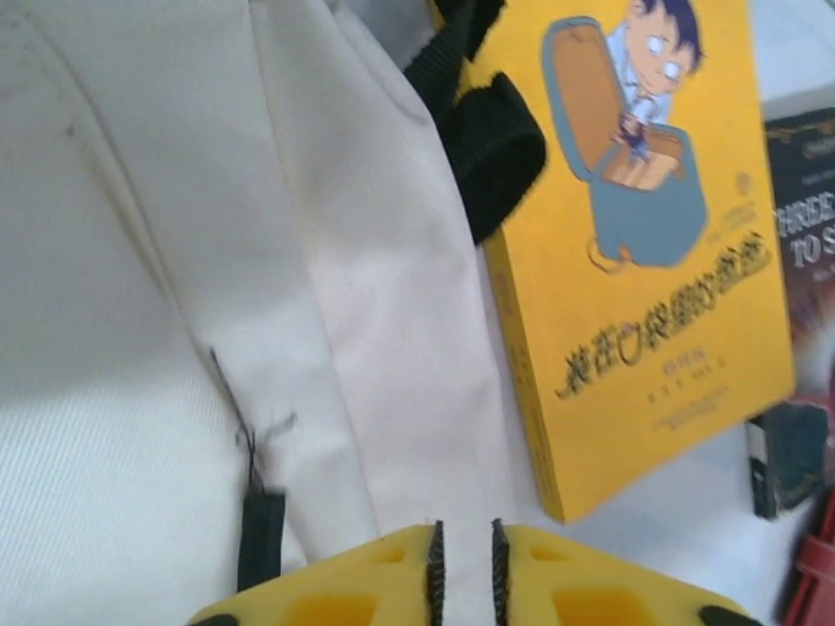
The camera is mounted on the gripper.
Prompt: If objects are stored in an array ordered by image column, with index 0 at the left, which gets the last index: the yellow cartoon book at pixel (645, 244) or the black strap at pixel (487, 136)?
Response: the yellow cartoon book

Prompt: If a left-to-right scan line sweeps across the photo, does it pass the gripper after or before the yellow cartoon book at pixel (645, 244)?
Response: before

